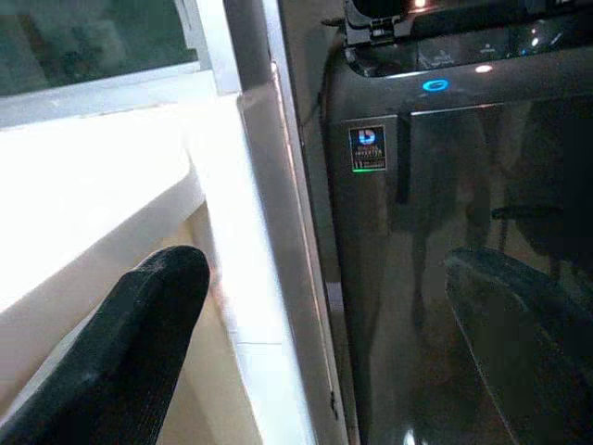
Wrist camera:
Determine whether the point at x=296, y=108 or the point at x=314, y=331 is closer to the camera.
The point at x=296, y=108
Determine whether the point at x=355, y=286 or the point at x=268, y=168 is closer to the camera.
The point at x=268, y=168
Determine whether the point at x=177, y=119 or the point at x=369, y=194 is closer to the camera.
The point at x=177, y=119
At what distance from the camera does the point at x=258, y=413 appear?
Approx. 50.5 centimeters
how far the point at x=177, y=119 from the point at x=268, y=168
Approx. 10.3 centimeters
